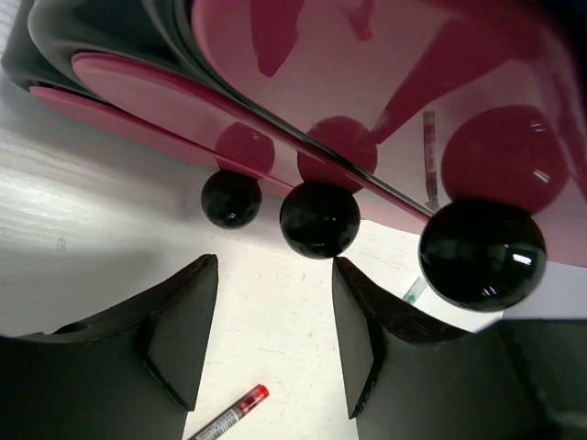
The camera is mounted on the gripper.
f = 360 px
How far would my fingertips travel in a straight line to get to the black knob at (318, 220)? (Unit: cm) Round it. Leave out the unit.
3
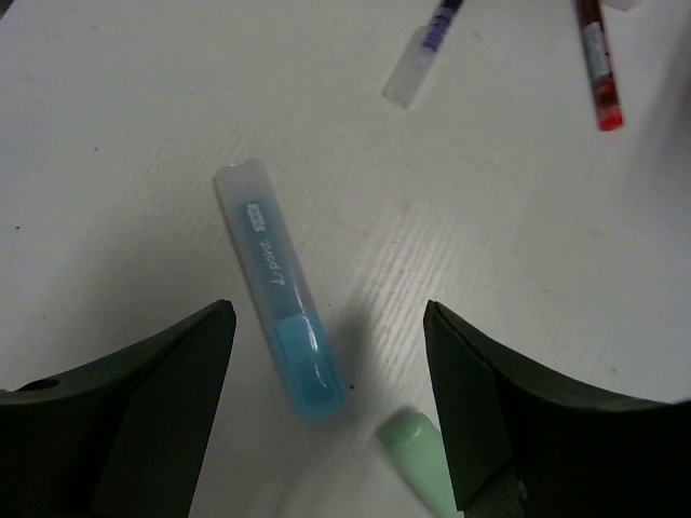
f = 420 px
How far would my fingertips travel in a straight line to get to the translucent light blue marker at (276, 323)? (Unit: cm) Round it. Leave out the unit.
4
